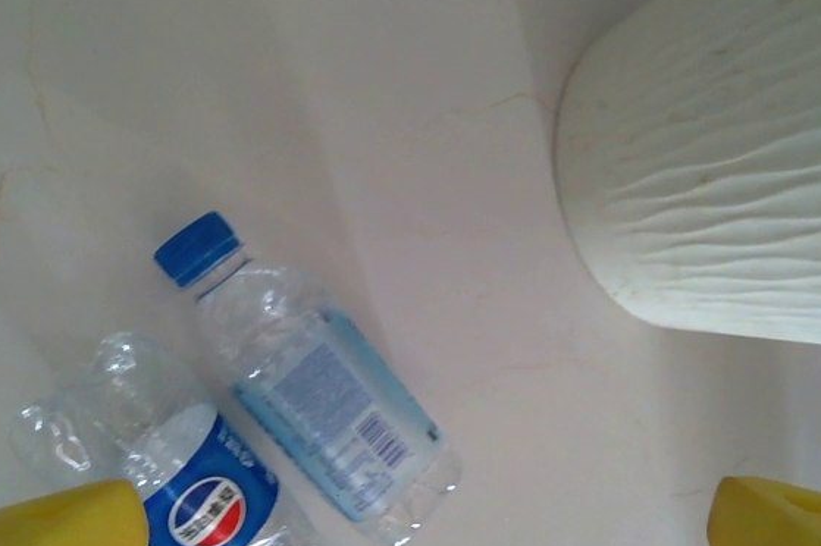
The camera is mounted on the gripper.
> which is closer to the gripper fingertips, the Pepsi label at <196, 508> or the cream-white bin at <739, 163>?
[1] the cream-white bin
[2] the Pepsi label
[2]
> Is the pale blue label at <313, 399> on the right-hand or left-hand side of the cream-white bin at <739, 163> in this picture?
[1] right
[2] left
[2]
> If you start at the cream-white bin at <739, 163> and move toward the pale blue label at <313, 399> in the picture, do you go down or up?
[1] down
[2] up
[1]
